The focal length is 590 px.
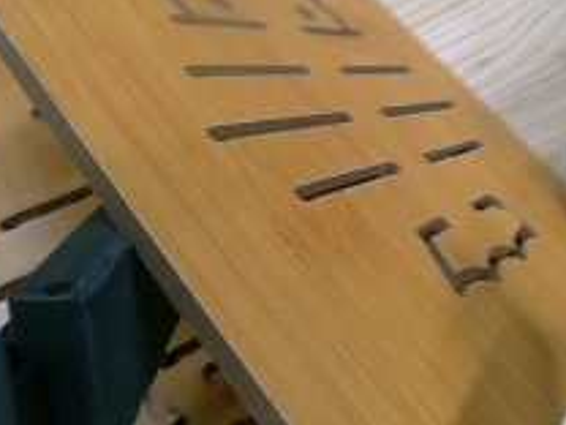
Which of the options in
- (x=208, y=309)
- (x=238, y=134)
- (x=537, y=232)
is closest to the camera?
(x=208, y=309)

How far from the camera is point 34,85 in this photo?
8.2cm

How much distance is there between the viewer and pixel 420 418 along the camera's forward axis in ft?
0.245

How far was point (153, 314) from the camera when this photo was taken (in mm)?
82

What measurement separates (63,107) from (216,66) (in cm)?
3.1

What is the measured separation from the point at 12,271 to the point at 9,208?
15 mm

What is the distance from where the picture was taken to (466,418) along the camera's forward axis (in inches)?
3.10

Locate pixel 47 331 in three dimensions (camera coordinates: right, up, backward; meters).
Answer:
(-0.025, -0.013, -0.066)

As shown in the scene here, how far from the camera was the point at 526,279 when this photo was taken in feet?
0.366

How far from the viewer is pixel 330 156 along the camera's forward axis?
103mm

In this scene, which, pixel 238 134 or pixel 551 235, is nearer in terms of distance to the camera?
pixel 238 134

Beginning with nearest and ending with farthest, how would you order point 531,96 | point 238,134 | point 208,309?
point 208,309, point 238,134, point 531,96

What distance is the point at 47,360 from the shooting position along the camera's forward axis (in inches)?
2.66

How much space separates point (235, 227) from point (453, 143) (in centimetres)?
8.5

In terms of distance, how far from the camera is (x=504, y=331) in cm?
9.5

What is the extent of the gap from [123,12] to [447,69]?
11.5 cm

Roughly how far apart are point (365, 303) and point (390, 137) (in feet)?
0.171

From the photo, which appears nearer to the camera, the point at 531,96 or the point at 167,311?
the point at 167,311

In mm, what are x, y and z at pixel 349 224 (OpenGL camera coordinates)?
(11, -2, -93)

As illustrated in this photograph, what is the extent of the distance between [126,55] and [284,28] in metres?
0.054

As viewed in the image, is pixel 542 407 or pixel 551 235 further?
pixel 551 235

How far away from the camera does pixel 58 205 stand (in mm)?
140

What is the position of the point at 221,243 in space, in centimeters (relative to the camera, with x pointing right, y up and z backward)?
(-0.8, -0.4, -7.8)
